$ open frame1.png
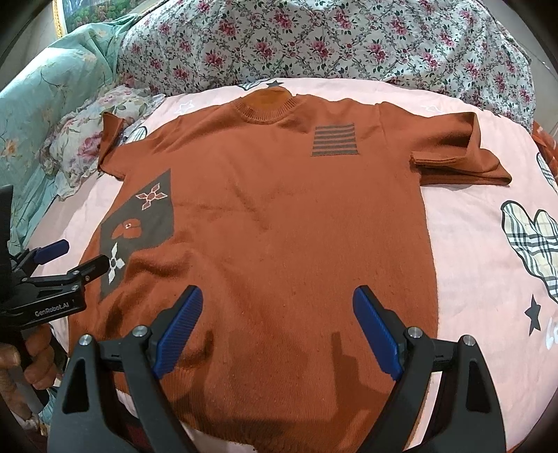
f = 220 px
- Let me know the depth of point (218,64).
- 43.9 cm.
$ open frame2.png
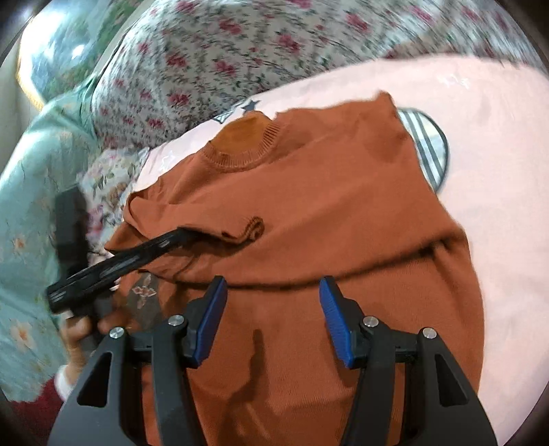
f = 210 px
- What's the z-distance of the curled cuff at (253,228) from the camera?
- 20.9 cm.
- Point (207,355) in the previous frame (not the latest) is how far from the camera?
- 14.6 cm.
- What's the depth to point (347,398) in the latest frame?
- 10.0 cm.
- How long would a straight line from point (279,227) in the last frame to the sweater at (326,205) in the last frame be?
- 5.1 cm.
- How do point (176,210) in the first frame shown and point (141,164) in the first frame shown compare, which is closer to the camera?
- Point (176,210) in the first frame shown.
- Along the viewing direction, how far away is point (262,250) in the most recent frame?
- 19.8 cm.
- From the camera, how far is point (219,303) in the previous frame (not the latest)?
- 15.9 cm.
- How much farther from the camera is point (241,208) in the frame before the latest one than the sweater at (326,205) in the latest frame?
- 6.5 cm.
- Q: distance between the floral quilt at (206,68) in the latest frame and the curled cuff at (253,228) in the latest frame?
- 37.8 cm.
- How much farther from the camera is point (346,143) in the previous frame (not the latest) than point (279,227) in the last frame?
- 8.7 cm.
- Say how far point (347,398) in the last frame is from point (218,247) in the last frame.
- 18.6 cm.
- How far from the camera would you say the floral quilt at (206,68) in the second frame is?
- 33.7 cm.
